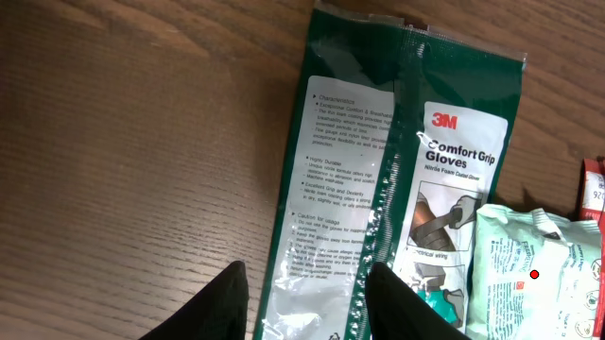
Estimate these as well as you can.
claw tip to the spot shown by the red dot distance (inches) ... 6.6
